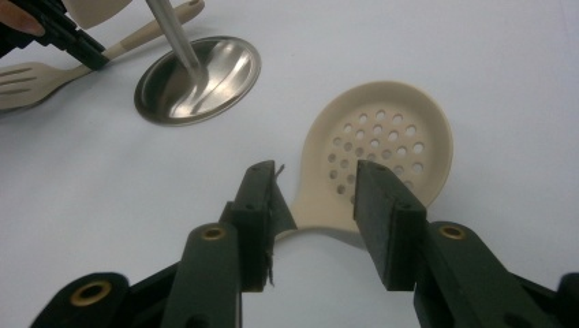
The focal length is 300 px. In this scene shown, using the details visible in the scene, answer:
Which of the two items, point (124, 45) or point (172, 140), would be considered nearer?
point (172, 140)

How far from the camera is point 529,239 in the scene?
18.0cm

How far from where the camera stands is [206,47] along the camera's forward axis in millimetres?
345

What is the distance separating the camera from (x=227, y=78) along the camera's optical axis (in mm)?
313

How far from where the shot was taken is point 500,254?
178 millimetres

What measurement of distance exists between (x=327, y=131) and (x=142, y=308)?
18.1 centimetres

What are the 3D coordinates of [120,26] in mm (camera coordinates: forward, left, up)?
(435, 248, 203)

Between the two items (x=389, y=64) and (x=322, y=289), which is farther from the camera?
(x=389, y=64)

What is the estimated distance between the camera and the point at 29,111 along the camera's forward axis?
0.356 meters

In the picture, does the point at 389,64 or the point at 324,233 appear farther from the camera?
the point at 389,64

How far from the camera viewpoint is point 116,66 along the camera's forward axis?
0.377 metres

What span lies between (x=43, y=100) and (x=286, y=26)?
1.027 ft

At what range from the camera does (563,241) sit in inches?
6.90

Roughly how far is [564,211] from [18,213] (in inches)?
16.84

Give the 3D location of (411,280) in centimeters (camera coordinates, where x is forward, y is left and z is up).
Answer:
(7.3, -3.0, -2.9)

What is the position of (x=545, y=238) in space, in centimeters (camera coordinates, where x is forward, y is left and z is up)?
(17.8, -15.5, -4.5)

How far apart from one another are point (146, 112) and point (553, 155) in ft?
1.146

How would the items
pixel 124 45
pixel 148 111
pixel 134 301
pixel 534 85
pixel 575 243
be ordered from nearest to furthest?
pixel 134 301
pixel 575 243
pixel 534 85
pixel 148 111
pixel 124 45

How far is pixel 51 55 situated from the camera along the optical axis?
1.379 feet

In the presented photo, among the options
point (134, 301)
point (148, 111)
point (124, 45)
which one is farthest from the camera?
point (124, 45)

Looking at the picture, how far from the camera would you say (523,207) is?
7.53 inches

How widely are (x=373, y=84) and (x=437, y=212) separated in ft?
0.324

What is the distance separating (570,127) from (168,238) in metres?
0.308
